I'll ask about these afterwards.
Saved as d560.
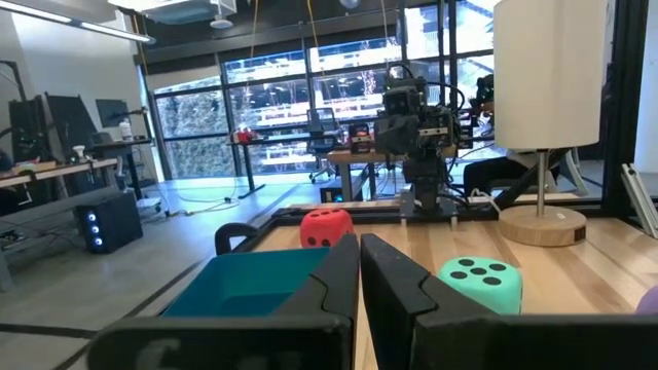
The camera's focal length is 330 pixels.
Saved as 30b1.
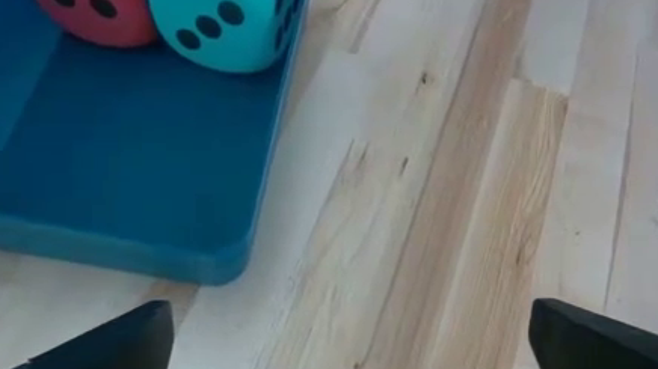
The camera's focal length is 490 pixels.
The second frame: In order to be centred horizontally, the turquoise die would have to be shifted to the right.
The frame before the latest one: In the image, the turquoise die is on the right.
